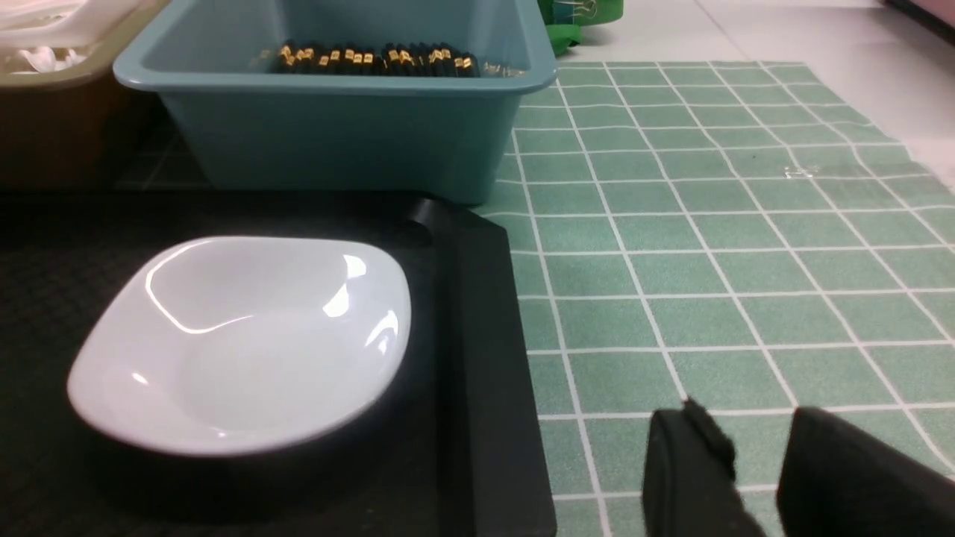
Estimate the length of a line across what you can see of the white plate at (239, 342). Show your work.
True size ~ 12.9 cm
Edge pixels: (83, 346), (406, 346)
Apparent size = 406 - 83 = 323 px
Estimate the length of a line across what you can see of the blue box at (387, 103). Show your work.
True size ~ 18.3 cm
Edge pixels: (163, 103), (519, 103)
Apparent size = 519 - 163 = 356 px
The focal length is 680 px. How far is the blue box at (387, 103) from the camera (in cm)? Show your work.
Depth = focal length * true size / apparent size = 680 * 18.3 / 356 = 35.0 cm
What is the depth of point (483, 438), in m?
0.246
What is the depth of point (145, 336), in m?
0.294
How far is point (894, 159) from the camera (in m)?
0.506
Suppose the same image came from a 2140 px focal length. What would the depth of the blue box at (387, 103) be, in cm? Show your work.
Depth = focal length * true size / apparent size = 2140 * 18.3 / 356 = 110.0 cm
